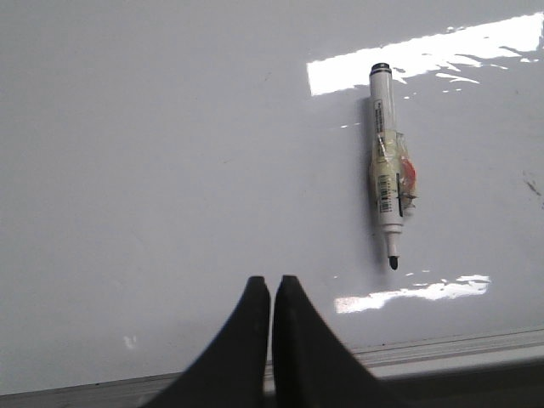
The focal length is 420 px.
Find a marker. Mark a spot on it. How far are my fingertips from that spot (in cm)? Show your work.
Where the fingertips would meet: at (270, 306), depth ≈ 11.6 cm
Marker: at (386, 172), depth ≈ 26.1 cm
Forward = object depth - fingertip depth = 26.1 - 11.6 = 14.5 cm
Right of the fingertips ≈ 7.1 cm
Down from the fingertips ≈ -4.2 cm
Distance = √(forward² + right² + down²) = √(14.5² + 7.1² + (-4.2)²) = 16.7 cm
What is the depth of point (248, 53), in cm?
32.3
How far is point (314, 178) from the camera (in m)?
0.288
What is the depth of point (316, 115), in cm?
30.3
